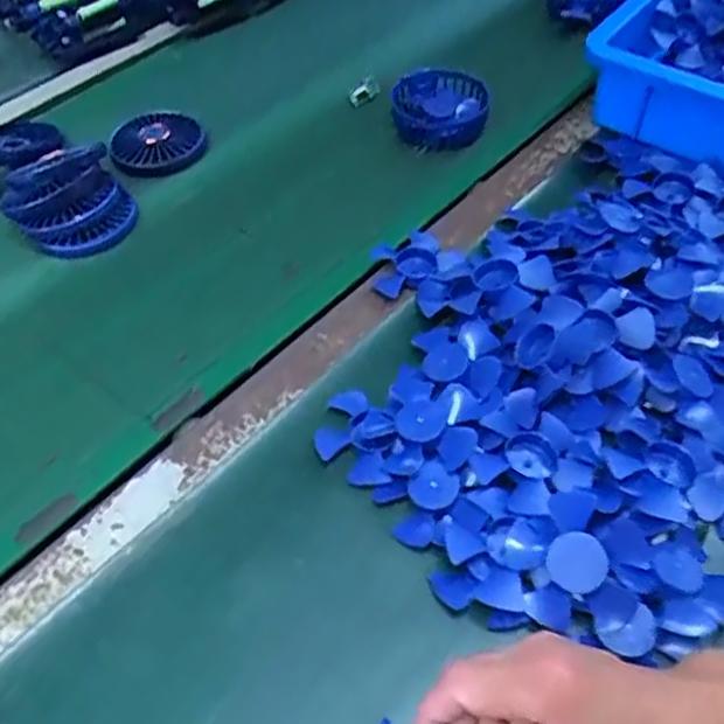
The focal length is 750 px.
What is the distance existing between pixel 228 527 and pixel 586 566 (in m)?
0.199

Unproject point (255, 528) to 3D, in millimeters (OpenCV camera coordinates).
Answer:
(-62, 96, 431)

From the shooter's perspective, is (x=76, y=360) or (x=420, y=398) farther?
(x=76, y=360)

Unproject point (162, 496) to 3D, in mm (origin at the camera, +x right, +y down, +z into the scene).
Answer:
(-123, 83, 461)

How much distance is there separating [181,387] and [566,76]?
58.9cm

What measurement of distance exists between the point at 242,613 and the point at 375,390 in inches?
6.59

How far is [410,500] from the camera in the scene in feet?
1.453

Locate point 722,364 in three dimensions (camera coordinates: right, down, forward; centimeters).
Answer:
(23.4, 0.2, 48.4)

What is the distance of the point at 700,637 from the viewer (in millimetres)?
387

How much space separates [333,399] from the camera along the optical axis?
49.6 centimetres

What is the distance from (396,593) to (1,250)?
1.461 feet

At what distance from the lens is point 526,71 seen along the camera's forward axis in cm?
91.3

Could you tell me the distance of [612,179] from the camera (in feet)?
2.041

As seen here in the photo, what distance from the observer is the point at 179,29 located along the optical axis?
80.4cm

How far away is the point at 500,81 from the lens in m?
0.970

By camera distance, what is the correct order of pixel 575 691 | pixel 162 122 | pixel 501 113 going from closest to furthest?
pixel 575 691 → pixel 162 122 → pixel 501 113

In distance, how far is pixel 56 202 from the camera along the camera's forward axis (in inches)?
23.81

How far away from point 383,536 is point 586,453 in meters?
0.135

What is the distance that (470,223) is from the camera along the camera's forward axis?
606 millimetres

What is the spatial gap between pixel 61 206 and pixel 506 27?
0.563m

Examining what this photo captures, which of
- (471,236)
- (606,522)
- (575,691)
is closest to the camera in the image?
(575,691)

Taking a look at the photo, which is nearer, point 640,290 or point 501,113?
point 640,290
